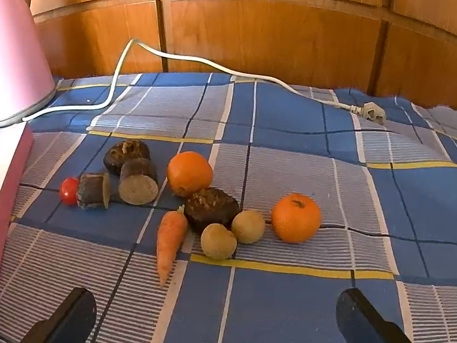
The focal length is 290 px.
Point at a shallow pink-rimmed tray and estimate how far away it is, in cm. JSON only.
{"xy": [7, 185], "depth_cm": 24.2}
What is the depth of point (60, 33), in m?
0.47
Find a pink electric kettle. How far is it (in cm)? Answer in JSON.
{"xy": [1, 56], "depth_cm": 32.5}
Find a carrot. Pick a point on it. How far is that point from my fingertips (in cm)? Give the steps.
Where the fingertips would meet: at (217, 283), depth ≈ 12.9 cm
Carrot: at (169, 239), depth ≈ 21.3 cm
Forward = object depth - fingertip depth = 21.3 - 12.9 = 8.4 cm
Right of the fingertips ≈ -3.4 cm
Down from the fingertips ≈ -1.0 cm
Distance = √(forward² + right² + down²) = √(8.4² + (-3.4)² + (-1.0)²) = 9.1 cm
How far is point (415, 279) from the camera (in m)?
0.20
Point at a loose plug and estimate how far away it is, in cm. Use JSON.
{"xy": [372, 111], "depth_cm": 36.3}
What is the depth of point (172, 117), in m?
0.37
